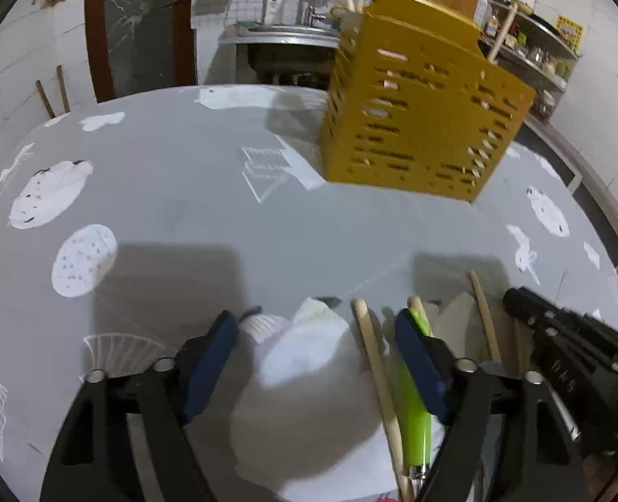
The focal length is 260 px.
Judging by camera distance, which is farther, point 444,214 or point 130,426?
point 444,214

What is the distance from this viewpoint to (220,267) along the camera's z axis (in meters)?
0.137

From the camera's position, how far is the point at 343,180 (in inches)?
7.52

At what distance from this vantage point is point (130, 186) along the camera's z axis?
0.529 ft

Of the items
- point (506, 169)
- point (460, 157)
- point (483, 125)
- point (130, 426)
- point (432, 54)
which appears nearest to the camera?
point (130, 426)

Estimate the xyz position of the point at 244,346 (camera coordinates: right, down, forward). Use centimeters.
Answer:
(-3.1, 4.6, 11.6)

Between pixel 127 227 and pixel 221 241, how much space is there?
7.0 centimetres

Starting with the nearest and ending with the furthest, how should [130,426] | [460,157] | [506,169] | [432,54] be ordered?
[130,426]
[432,54]
[460,157]
[506,169]

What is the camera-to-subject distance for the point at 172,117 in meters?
0.221

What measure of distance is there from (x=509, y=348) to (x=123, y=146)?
1.194 feet

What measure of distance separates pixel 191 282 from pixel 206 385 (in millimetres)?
71

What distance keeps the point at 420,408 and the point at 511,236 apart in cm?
19.0

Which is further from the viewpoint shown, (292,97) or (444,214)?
(292,97)

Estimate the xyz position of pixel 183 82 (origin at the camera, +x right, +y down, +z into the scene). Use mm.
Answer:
(-687, -913, 1062)

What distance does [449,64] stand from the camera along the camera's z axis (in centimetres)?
11.1

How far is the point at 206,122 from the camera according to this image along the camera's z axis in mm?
218

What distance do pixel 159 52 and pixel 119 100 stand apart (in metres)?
1.148

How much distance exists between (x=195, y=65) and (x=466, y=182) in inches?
56.21

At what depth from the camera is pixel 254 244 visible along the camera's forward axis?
149 millimetres

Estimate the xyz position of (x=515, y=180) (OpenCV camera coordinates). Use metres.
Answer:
(0.278, -0.095, 0.256)

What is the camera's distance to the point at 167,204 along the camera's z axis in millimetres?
156

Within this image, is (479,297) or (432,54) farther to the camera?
(479,297)

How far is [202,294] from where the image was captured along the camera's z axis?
126mm
